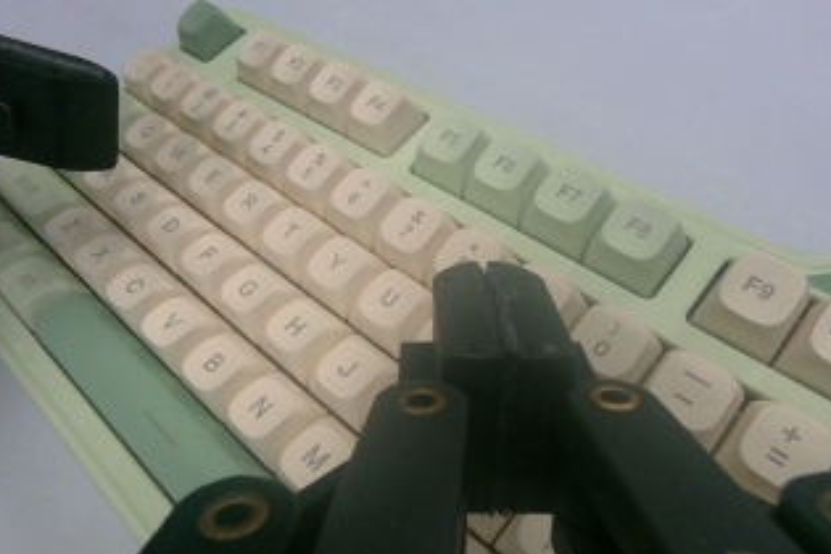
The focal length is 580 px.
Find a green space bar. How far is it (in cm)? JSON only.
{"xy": [172, 433], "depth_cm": 13.0}
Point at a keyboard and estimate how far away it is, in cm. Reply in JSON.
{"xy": [193, 286], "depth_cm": 15.5}
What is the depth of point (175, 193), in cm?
18.0
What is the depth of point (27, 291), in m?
0.160
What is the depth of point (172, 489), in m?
0.126
